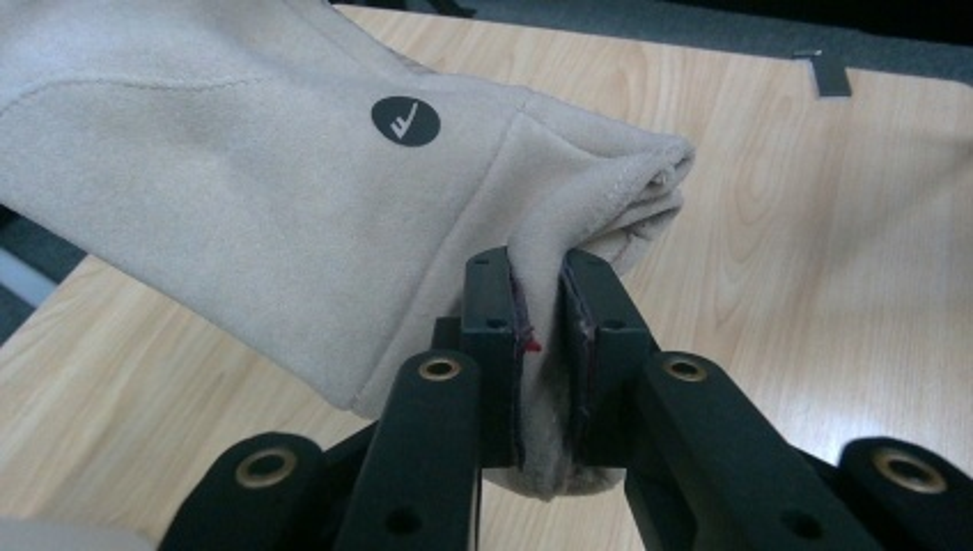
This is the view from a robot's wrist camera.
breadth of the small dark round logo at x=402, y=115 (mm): 17
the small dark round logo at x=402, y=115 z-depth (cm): 12.6
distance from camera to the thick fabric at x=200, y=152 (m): 0.115
